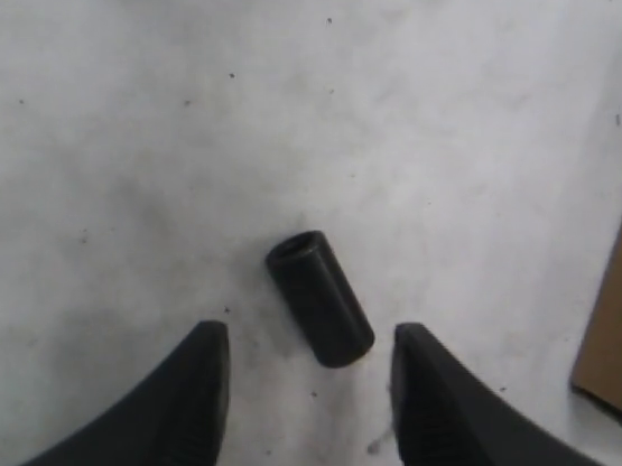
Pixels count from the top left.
Along the camera's viewing axis, the spot at pixel 312,115 is 0.147 metres out.
The spot at pixel 446,371 has a depth from the camera of 0.095 metres.
Checking the spot at pixel 307,458 against the spot at pixel 578,344, the farther from the camera turns out to be the spot at pixel 578,344.
The distance of the spot at pixel 494,449 from the spot at pixel 312,115 is about 0.099 metres.
